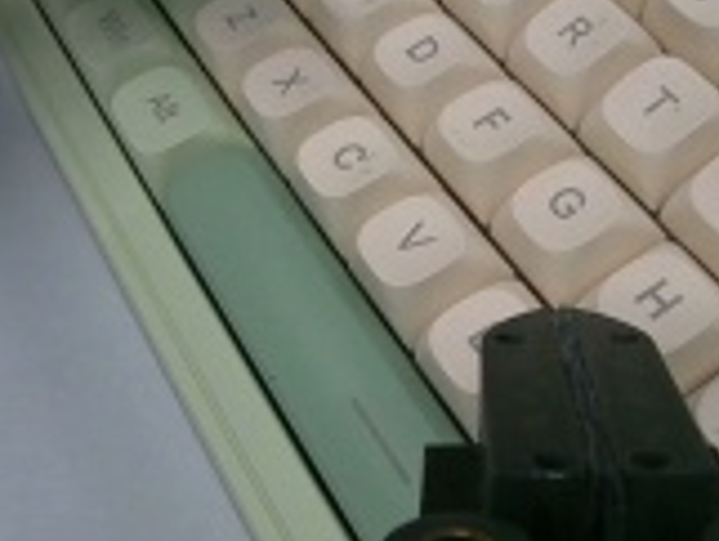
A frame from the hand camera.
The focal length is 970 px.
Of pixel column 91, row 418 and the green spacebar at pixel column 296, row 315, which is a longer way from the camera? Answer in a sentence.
It would be pixel column 91, row 418.
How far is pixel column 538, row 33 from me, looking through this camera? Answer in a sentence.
The camera is 14.4 cm from pixel column 538, row 33.
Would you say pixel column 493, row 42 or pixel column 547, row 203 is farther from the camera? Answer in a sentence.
That's pixel column 493, row 42.
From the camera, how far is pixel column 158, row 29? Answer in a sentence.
Pixel column 158, row 29 sits about 17.5 cm away.
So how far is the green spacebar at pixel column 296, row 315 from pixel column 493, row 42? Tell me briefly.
About 5.3 cm apart.
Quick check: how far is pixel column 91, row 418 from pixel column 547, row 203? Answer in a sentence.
I'd say 8.8 cm.
